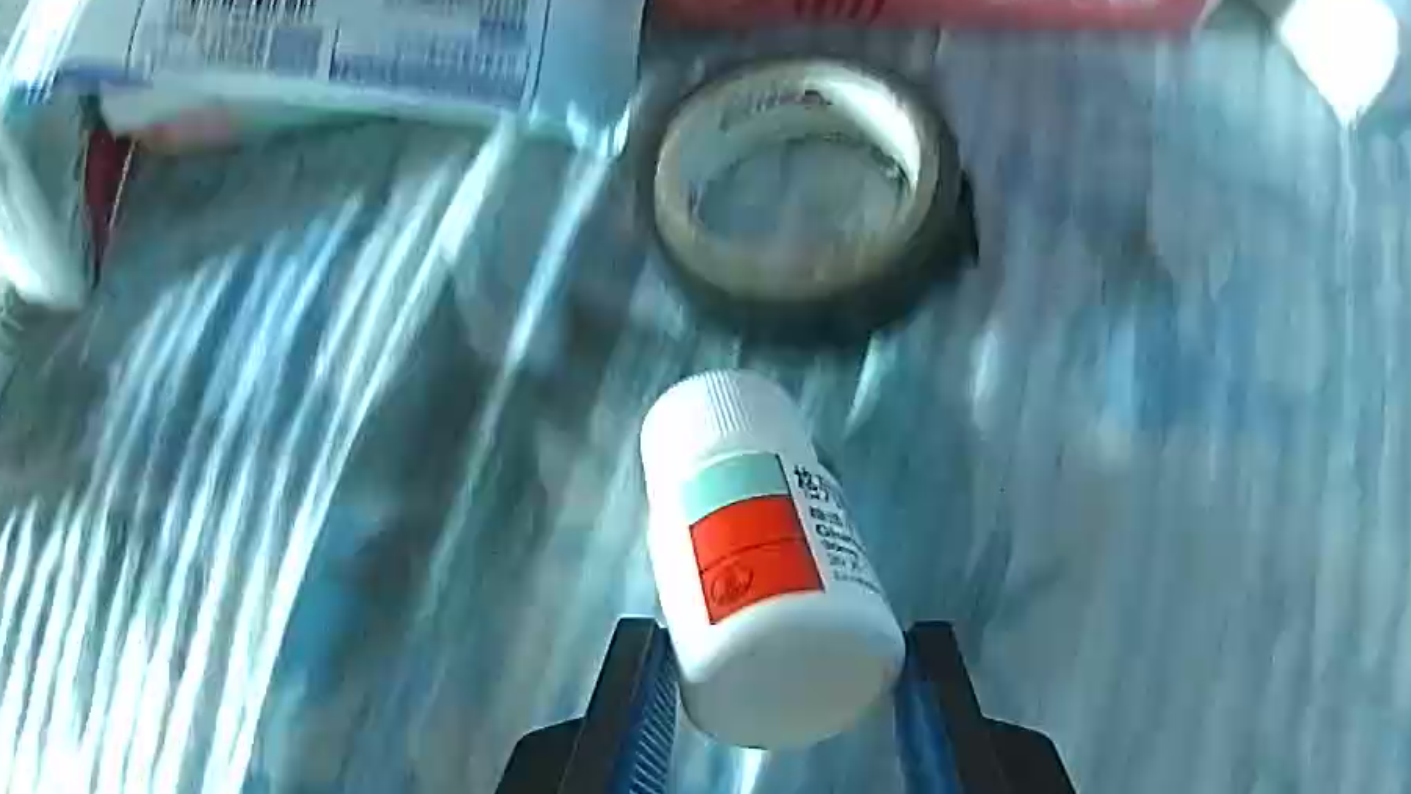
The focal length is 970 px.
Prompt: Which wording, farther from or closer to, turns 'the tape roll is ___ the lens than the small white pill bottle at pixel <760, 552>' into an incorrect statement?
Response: closer to

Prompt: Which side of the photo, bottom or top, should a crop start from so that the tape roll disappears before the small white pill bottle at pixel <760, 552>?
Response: top

